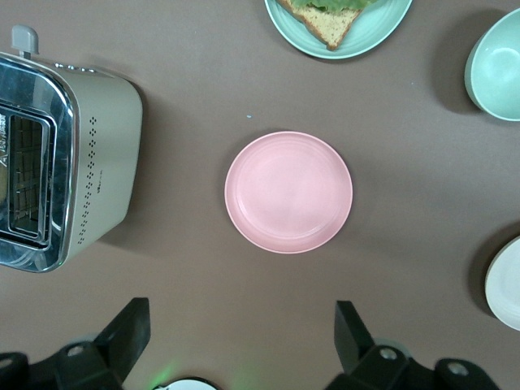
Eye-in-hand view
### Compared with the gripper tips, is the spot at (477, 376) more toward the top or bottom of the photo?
Bottom.

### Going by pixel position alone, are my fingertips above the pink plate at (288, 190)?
No.

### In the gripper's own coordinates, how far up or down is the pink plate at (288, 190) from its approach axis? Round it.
2 in up.

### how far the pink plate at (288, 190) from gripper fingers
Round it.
About 14 in.

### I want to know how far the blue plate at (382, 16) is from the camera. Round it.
About 17 in.

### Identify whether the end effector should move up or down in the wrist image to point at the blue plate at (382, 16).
Up.

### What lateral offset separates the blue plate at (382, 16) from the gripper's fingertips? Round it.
7 in to the right.

